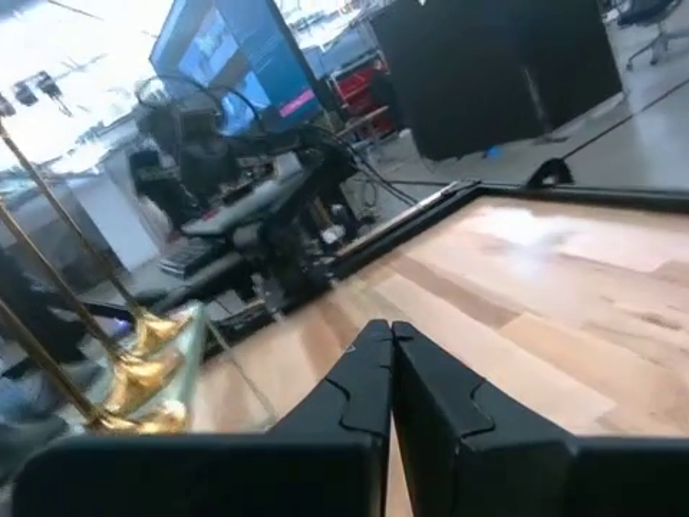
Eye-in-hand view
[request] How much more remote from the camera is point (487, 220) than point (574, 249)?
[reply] about 0.7 ft
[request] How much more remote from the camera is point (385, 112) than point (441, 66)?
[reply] about 5.1 ft
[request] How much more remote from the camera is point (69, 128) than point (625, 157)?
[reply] about 4.4 ft
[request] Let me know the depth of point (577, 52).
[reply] about 12.8 ft
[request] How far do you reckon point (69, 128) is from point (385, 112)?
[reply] about 11.8 ft
